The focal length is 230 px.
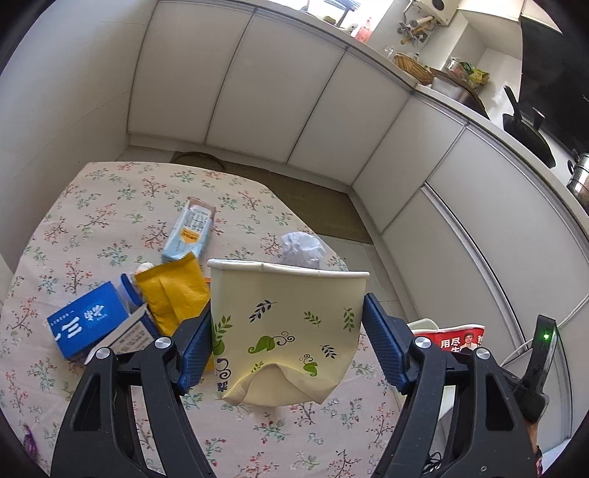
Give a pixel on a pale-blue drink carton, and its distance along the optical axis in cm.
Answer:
(189, 235), 29.9 cm

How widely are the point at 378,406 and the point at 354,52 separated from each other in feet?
3.649

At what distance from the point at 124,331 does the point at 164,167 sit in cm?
35.1

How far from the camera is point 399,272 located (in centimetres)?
84.5

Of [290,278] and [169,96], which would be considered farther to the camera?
[169,96]

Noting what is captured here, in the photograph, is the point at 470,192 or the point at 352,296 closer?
the point at 352,296

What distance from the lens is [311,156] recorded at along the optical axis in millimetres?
1048

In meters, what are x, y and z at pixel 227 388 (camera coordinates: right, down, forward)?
(-0.031, 0.068, 0.085)

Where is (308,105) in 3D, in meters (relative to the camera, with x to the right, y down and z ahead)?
(0.058, -0.574, 0.843)

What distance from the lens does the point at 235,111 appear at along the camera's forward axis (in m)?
0.807

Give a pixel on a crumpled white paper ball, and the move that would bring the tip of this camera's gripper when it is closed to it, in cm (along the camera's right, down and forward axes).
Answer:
[301, 250], offset (1.1, -2.0, 22.0)

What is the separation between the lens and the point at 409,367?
2.46 inches

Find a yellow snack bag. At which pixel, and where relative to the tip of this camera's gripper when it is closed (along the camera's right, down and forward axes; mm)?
(172, 291), offset (-129, 19, 82)

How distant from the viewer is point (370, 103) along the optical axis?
0.861m

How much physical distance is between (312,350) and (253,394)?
0.120 ft

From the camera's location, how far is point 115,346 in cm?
15.0

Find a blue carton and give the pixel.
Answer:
(88, 323)

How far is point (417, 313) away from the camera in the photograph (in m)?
0.724

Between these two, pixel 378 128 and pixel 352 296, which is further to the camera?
pixel 378 128

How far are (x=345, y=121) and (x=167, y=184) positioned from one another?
2.782 feet

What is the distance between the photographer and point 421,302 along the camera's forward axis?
718 millimetres
